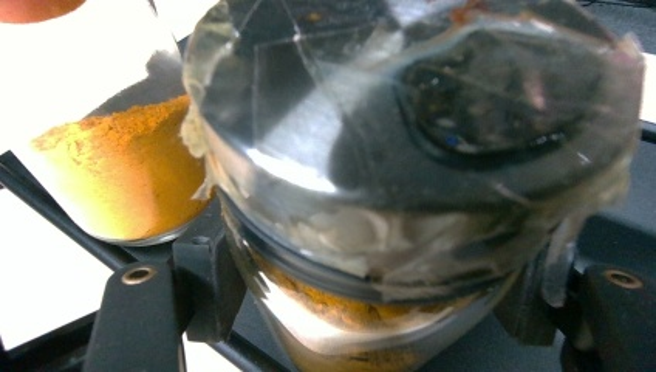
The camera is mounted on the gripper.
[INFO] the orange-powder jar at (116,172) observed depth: 10.7 cm
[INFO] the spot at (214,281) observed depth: 7.1 cm
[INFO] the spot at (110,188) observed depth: 11.0 cm
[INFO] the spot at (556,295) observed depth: 6.7 cm
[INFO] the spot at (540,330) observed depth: 7.0 cm
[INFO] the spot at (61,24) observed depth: 8.2 cm
